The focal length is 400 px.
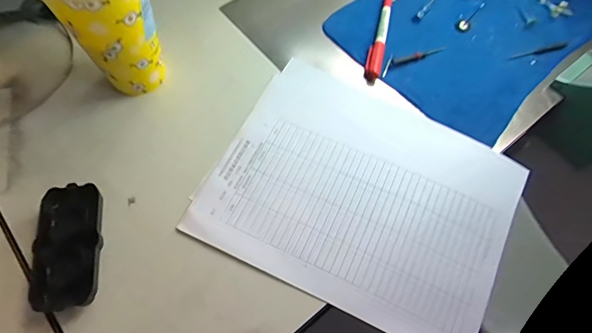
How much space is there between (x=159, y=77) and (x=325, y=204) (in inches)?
9.33

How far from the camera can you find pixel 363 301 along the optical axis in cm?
36.1

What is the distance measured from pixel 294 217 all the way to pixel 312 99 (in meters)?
0.150

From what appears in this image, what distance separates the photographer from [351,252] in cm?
37.7

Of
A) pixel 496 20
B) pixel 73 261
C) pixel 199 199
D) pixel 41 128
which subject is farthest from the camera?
pixel 496 20

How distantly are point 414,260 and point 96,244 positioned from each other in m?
0.292

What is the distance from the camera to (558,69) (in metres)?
0.486

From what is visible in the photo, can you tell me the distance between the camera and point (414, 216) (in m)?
0.396

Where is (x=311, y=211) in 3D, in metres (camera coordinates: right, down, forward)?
(0.015, 0.045, 0.396)

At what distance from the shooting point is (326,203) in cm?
39.9

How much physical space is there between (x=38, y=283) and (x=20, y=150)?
159 mm

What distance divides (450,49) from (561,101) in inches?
5.63

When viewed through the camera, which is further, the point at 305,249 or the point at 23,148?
the point at 23,148

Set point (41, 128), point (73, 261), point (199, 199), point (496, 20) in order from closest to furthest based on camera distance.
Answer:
1. point (73, 261)
2. point (199, 199)
3. point (41, 128)
4. point (496, 20)

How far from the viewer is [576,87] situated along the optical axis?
1.491 ft

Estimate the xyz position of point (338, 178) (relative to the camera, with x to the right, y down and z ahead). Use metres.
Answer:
(0.043, 0.012, 0.409)

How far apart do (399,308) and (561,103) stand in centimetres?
32.3

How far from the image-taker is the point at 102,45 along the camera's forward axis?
1.207 feet

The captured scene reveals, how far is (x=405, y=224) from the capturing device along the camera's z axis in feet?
1.287

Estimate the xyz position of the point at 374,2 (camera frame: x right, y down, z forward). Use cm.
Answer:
(10.1, -20.9, 50.6)

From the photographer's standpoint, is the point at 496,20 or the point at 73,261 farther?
the point at 496,20

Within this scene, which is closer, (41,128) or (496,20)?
(41,128)
